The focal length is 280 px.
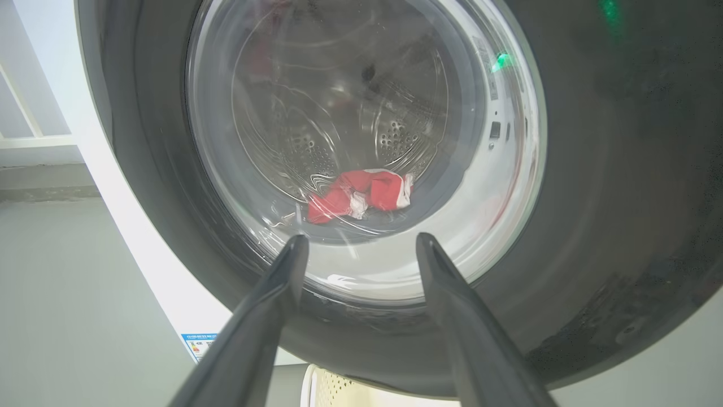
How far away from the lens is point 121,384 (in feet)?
1.577

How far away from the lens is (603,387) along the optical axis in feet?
1.467

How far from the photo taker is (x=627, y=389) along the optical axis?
44.0cm
